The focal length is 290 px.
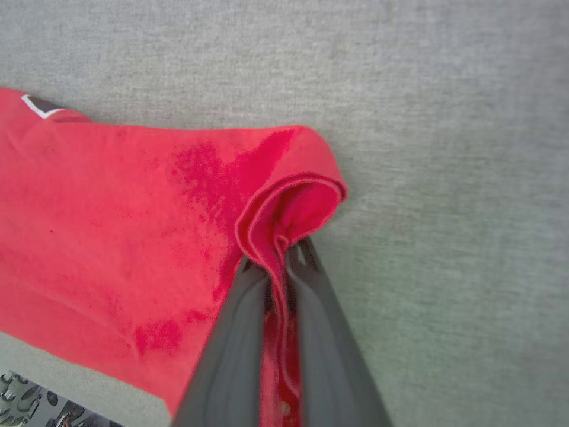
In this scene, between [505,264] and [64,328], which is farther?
[64,328]

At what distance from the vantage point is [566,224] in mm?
89

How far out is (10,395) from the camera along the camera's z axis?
433mm

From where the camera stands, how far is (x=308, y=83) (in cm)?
10.5

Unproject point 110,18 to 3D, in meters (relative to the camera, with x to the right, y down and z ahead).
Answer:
(-0.080, -0.090, 0.127)

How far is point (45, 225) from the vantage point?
0.464ft

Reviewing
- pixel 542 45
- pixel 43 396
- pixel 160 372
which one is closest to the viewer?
pixel 542 45

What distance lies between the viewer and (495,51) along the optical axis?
0.301 feet

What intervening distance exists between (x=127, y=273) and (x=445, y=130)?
0.14 m

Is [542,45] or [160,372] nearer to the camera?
[542,45]

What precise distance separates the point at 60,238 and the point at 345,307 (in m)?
0.14

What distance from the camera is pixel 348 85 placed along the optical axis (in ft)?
0.33

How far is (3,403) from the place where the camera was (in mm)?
431

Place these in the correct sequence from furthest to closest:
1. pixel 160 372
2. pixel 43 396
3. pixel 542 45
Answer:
pixel 43 396
pixel 160 372
pixel 542 45

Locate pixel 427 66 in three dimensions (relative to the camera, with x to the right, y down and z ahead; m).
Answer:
(0.047, -0.049, 0.096)

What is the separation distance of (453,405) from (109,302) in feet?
0.50

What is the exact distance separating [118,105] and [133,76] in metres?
0.01

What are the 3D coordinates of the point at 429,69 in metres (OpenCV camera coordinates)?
(0.048, -0.048, 0.096)

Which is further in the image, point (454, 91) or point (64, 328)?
point (64, 328)

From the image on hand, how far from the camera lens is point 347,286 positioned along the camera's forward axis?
0.11 m

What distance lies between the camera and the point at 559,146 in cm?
8.9

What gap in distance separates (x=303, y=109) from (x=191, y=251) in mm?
74

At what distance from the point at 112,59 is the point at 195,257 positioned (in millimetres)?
98
